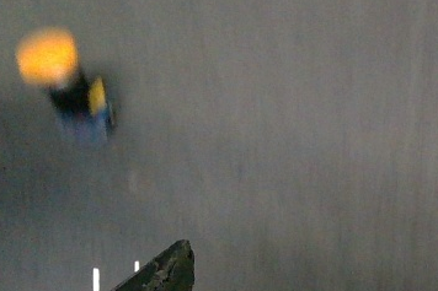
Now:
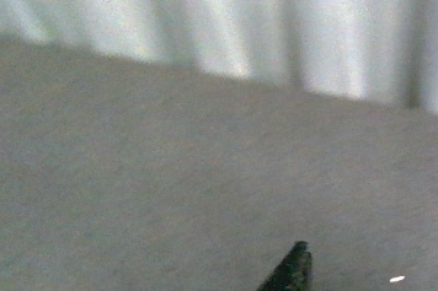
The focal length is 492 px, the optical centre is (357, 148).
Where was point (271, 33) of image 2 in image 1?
out of view
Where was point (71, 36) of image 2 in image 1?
out of view
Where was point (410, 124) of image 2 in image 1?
out of view
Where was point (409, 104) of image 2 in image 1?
out of view
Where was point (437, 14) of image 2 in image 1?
out of view
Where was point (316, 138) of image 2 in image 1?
out of view
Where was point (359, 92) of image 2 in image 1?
out of view
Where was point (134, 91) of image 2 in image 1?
out of view
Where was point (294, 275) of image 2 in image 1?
on the gripper
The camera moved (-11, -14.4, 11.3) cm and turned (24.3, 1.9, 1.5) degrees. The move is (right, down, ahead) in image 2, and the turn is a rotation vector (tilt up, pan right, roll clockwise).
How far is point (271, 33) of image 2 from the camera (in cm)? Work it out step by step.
Same point in image 1: out of view, so can't triangulate
Estimated depth ≈ 51.1 cm
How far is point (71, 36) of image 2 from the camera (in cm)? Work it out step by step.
Same point in image 1: out of view, so can't triangulate
Estimated depth ≈ 57.2 cm
